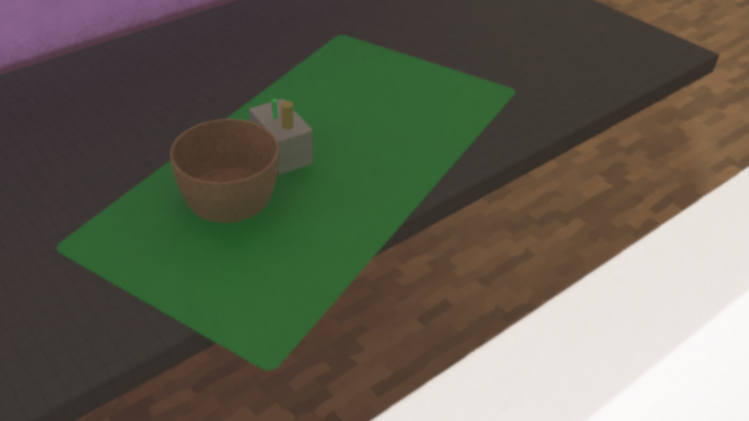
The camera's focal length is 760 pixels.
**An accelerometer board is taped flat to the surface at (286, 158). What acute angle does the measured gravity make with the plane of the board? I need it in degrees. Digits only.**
0

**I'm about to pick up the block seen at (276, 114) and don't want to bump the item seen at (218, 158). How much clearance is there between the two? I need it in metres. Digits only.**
0.007

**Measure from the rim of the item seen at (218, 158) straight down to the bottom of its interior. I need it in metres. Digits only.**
0.054

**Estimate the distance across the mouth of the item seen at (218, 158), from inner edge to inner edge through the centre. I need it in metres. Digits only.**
0.101

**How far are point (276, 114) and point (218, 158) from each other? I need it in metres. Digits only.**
0.077

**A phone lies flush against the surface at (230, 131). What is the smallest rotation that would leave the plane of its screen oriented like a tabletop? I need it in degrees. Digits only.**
86

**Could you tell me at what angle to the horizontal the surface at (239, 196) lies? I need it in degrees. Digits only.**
83

